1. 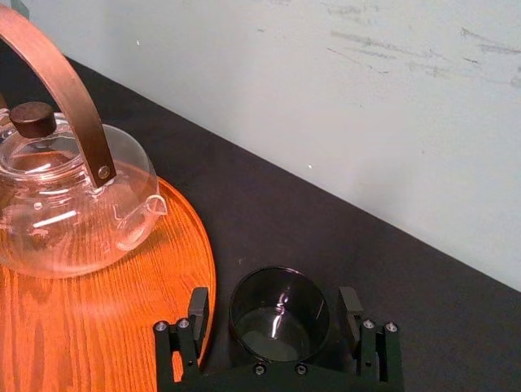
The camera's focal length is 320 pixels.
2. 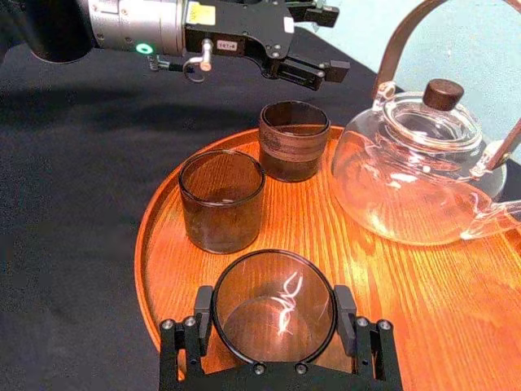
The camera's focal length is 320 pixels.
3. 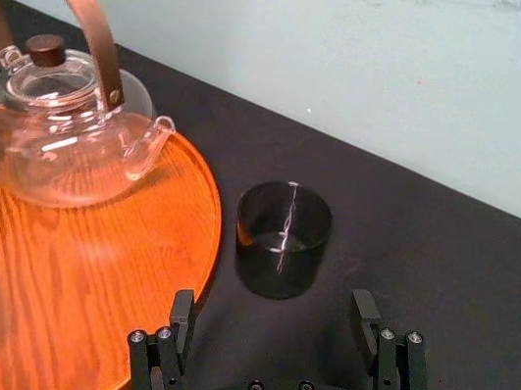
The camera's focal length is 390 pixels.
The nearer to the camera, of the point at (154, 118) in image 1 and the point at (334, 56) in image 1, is the point at (334, 56) in image 1.
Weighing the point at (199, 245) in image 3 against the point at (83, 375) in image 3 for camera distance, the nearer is the point at (83, 375) in image 3.
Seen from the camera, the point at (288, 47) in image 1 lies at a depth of 31.4 cm.
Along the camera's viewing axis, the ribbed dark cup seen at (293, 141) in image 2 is 29.8 cm out.
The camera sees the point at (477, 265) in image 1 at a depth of 31.4 cm.
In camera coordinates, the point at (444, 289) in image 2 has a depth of 25.2 cm.
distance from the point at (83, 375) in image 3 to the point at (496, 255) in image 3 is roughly 32.5 cm
